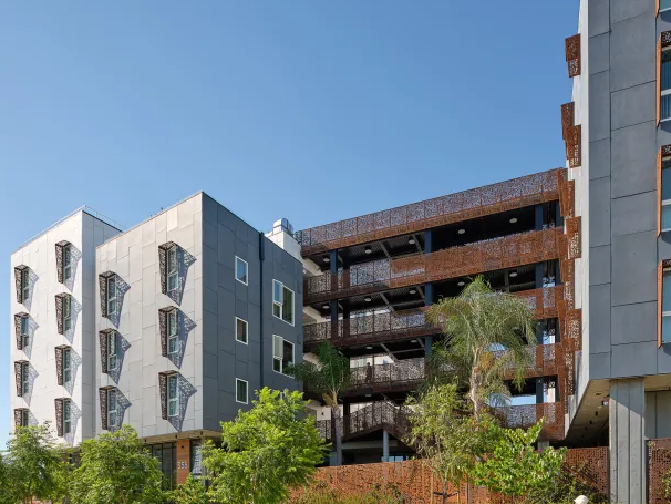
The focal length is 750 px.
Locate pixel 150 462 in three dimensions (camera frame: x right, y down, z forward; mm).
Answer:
(-5479, 6224, 22085)

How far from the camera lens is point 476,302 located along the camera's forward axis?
108ft

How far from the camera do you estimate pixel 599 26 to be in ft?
76.4

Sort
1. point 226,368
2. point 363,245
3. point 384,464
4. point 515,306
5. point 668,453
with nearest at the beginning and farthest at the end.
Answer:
point 668,453 → point 384,464 → point 515,306 → point 226,368 → point 363,245

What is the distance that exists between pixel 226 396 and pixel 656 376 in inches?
903

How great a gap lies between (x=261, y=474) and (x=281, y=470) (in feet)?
1.51

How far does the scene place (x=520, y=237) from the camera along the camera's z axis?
38.6m

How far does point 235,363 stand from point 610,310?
22455mm

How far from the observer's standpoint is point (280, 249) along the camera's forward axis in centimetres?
4532

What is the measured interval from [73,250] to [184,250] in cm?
983

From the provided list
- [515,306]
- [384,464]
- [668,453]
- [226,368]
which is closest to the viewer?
[668,453]

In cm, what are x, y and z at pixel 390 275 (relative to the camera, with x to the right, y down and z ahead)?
(317, 136, 4319)

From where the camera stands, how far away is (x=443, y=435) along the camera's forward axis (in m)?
14.1

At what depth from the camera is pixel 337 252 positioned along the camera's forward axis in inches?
1863

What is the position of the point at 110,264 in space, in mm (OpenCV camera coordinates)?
(-12884, 721, 43191)

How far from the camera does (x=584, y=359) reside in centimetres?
2322

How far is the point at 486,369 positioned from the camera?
31884 millimetres

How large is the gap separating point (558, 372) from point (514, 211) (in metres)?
10.9

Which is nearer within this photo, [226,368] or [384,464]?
[384,464]

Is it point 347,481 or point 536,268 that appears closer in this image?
point 347,481

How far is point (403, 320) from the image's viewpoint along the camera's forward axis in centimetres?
4219

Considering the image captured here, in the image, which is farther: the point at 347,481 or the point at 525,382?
the point at 525,382

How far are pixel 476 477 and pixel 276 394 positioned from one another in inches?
203
